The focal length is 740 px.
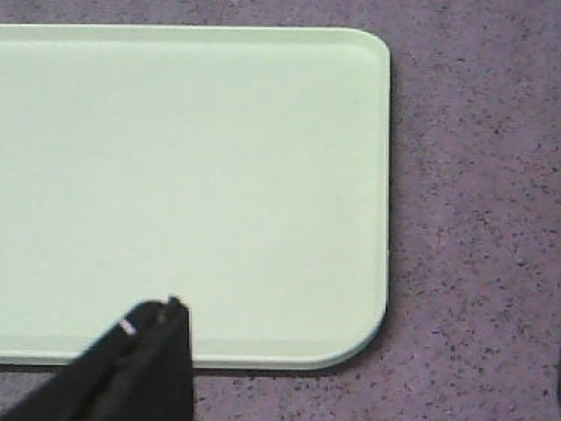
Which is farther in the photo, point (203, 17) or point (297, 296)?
point (203, 17)

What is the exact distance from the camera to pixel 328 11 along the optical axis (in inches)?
21.04

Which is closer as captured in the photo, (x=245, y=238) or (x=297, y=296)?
(x=297, y=296)

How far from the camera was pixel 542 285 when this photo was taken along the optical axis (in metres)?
0.338

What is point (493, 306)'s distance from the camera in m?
0.332

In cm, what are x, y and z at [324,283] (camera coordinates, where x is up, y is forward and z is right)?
(-3.4, 35.0, 2.1)

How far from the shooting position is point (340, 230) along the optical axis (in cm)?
37.2

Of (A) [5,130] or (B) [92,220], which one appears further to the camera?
(A) [5,130]

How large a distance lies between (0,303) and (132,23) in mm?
252

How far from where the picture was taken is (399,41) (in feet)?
1.634

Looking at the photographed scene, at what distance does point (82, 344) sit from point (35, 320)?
2.8cm

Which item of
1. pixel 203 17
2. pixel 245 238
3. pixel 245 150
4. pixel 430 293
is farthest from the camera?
pixel 203 17

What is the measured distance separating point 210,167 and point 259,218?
5.1 centimetres

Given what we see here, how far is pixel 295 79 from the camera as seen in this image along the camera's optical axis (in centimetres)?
47.1

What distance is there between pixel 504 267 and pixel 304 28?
250mm

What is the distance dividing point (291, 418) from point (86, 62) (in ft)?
0.959

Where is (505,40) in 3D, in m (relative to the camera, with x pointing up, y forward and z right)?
(0.116, 0.489, 0.153)

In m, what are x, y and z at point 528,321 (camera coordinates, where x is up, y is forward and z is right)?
(-0.049, 0.325, 0.109)

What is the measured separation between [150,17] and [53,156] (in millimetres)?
163

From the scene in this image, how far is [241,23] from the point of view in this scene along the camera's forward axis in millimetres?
531

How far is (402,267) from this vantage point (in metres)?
0.354

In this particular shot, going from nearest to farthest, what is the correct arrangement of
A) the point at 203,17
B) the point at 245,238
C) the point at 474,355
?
the point at 474,355
the point at 245,238
the point at 203,17

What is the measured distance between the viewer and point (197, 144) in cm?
43.1
